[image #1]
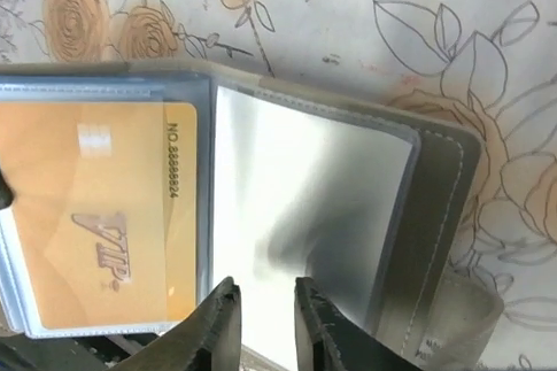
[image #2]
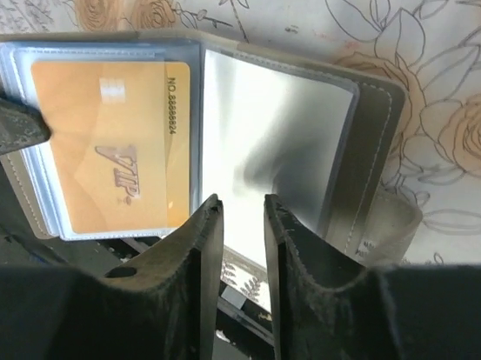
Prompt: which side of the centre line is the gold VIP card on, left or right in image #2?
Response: Left

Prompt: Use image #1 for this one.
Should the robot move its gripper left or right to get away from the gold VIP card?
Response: Right

